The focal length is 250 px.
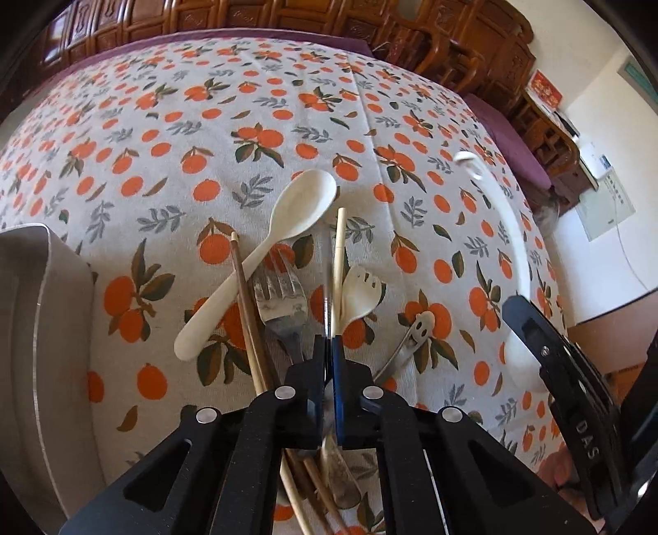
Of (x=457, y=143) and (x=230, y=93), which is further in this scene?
(x=457, y=143)

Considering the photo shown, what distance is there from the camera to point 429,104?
33.1 cm

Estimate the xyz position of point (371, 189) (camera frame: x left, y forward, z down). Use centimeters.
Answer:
(-3.6, 20.5, -7.7)

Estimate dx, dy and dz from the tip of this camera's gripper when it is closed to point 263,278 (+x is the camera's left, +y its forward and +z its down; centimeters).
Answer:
(3.7, 1.1, -3.6)

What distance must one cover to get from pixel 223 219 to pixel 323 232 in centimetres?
7.1

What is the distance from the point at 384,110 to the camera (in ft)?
0.889

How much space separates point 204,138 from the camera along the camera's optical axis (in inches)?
7.10

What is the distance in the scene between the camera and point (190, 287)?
13.8 cm

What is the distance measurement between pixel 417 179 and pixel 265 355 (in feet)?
0.698

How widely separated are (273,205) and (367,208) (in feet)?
0.244

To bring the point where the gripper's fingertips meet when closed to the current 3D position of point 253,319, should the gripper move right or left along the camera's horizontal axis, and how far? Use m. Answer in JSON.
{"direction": "left", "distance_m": 0.039}

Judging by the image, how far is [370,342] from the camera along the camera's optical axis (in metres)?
0.157

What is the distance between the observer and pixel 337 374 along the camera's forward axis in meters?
0.092

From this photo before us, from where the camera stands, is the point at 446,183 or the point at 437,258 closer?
the point at 437,258

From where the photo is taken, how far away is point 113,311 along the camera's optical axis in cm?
11.7

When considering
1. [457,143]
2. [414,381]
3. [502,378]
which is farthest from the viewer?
[457,143]

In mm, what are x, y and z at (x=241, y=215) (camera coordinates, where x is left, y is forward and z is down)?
(60, 164, -45)

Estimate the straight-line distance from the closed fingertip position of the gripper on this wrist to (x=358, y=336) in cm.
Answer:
3.2

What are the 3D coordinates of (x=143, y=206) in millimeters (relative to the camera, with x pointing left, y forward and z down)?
(137, 145, -55)

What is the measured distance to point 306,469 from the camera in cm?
10.8

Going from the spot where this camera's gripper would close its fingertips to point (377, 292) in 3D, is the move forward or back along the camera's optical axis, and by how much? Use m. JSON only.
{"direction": "forward", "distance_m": 0.025}

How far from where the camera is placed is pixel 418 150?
0.253 m

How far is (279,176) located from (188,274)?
10.2 centimetres

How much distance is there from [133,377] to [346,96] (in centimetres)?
36.0

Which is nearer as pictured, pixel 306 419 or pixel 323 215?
pixel 306 419

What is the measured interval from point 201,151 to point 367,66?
36.4 cm

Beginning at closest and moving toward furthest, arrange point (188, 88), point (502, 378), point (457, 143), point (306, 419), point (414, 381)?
point (306, 419) < point (414, 381) < point (502, 378) < point (188, 88) < point (457, 143)
